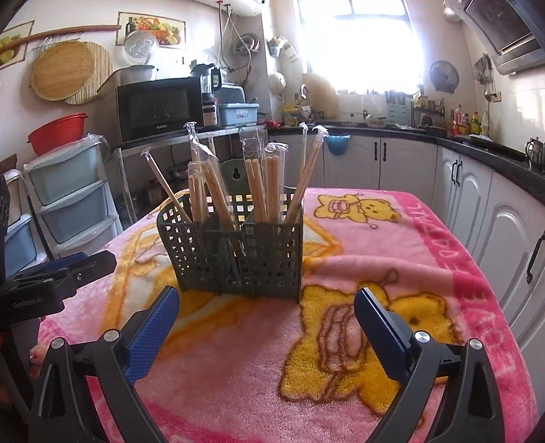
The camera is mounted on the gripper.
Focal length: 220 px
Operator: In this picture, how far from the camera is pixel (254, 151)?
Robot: Roughly 16.9cm
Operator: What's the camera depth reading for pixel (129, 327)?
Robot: Roughly 6.8cm
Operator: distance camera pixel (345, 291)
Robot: Roughly 26.9cm
